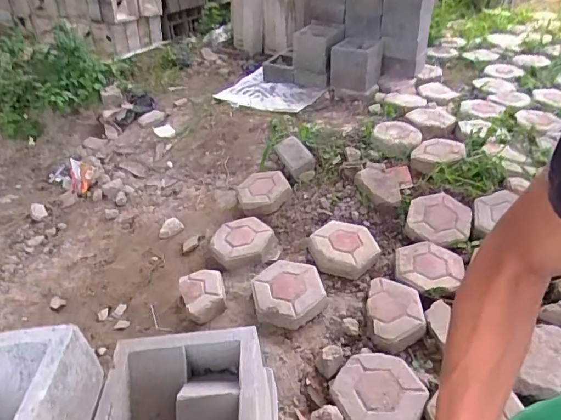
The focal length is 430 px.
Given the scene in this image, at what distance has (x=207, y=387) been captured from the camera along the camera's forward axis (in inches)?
21.98

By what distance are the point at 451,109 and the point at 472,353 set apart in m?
1.735

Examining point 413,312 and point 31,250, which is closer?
point 413,312

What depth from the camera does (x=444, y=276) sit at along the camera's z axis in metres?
1.239

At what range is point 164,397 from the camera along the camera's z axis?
1.912ft

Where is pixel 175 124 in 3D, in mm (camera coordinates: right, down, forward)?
(-467, -380, 1914)

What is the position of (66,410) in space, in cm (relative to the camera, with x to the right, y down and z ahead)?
(-23.1, 21.7, 46.5)

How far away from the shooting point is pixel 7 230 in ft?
5.103

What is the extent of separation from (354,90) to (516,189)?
0.961 meters

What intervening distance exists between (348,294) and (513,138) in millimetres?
1008

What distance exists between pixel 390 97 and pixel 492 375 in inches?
70.18

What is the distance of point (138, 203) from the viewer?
165.4cm

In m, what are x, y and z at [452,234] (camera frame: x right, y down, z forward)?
(0.543, 0.079, 1.363)

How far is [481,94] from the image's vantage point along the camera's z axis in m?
2.079

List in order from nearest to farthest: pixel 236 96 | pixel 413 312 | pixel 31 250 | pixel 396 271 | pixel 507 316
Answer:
pixel 507 316 < pixel 413 312 < pixel 396 271 < pixel 31 250 < pixel 236 96

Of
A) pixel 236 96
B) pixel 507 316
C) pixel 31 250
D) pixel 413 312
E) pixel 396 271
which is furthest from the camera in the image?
pixel 236 96

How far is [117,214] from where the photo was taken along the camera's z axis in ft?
5.284

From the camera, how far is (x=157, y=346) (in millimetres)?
591

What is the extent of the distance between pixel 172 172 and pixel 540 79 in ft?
6.289

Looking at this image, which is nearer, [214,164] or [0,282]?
[0,282]

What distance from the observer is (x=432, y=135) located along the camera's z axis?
1737mm

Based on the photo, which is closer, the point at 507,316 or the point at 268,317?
the point at 507,316

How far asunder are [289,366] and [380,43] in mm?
1697
